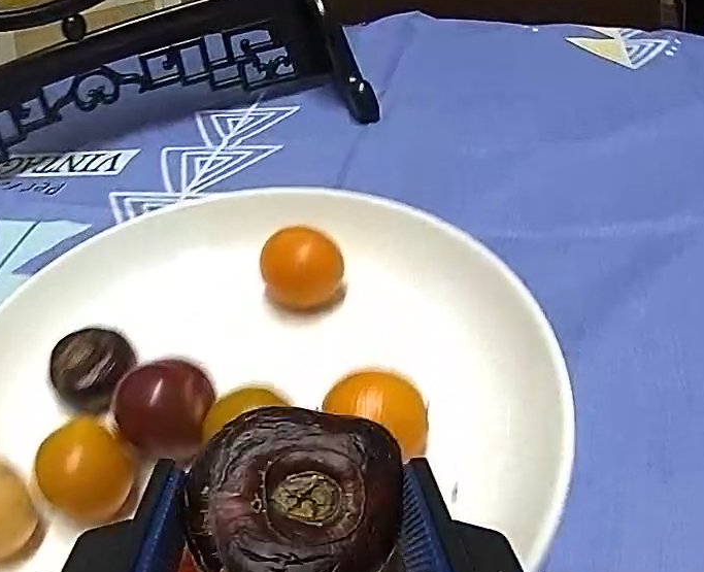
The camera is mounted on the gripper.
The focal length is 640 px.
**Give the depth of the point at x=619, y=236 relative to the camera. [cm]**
30.6 centimetres

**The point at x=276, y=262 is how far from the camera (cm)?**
27.5 centimetres

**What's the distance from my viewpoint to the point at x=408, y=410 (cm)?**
20.5 centimetres

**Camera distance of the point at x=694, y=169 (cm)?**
34.0 centimetres

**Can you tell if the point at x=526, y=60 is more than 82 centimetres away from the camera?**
no

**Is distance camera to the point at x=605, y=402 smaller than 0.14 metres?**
no

